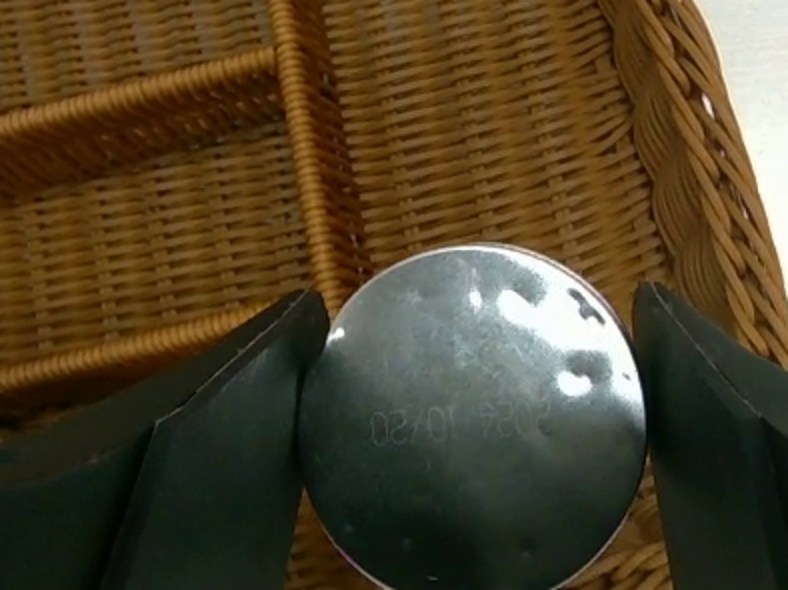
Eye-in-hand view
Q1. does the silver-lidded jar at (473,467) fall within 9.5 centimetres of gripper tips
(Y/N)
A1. Y

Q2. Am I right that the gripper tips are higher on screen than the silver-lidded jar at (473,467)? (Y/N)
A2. Y

